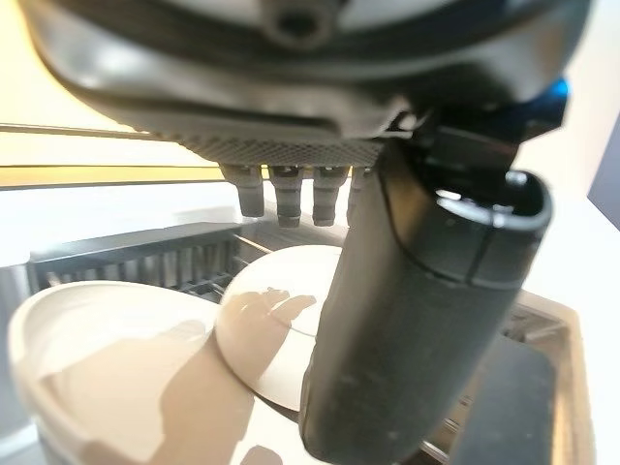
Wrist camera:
1. From where the camera sits, does the surface at (251, 78) lie nearer than the surface at (221, 331)? Answer yes or no.
yes
2. how about the surface at (276, 389), is it farther than 10 cm from the camera
Answer yes or no.
yes
3. Between the surface at (163, 439) and the surface at (415, 35), which is nearer the lens?
the surface at (415, 35)
4. How far off is the surface at (221, 331) from the surface at (562, 54)?
24.9 cm
5. Estimate the distance from the camera to the surface at (581, 319).
22.4 cm
6. Quick one: depth of the surface at (562, 54)?
4.8 cm
7. I want to know how far the surface at (276, 389) is from the surface at (251, 78).
20.6 cm
